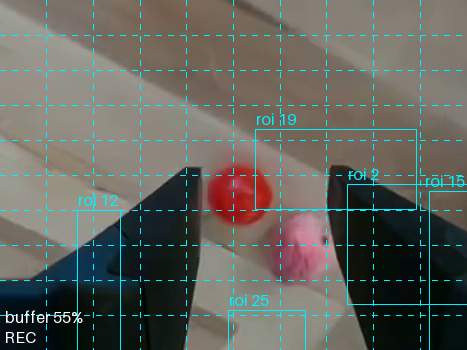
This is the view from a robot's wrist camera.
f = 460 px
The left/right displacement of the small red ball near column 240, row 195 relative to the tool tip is 0.5 cm left.
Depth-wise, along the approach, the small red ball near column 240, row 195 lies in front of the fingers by 6.2 cm.
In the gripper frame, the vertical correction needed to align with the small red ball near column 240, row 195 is 4.0 cm down.
